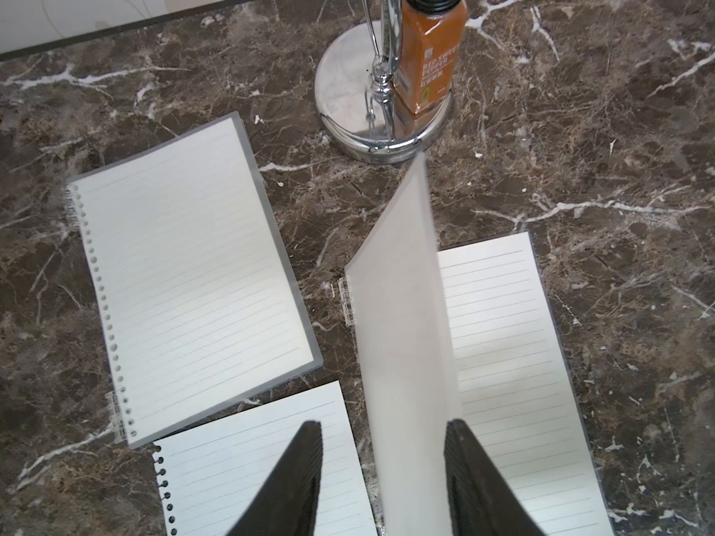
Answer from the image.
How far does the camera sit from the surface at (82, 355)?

12.4 inches

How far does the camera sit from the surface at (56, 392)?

12.2 inches

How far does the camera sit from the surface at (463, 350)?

10.6 inches

